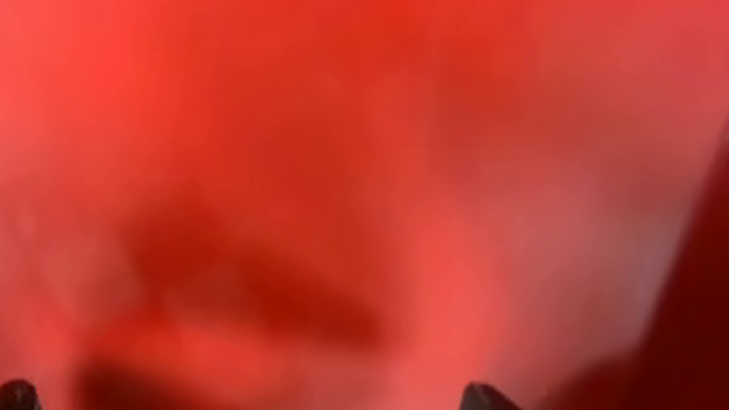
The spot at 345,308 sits 107 mm from the camera.
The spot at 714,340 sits 116 mm from the camera.
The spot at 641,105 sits 110 mm from the camera.
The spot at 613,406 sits 120 mm from the camera.
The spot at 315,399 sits 109 mm from the camera.
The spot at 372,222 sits 105 mm from the camera.
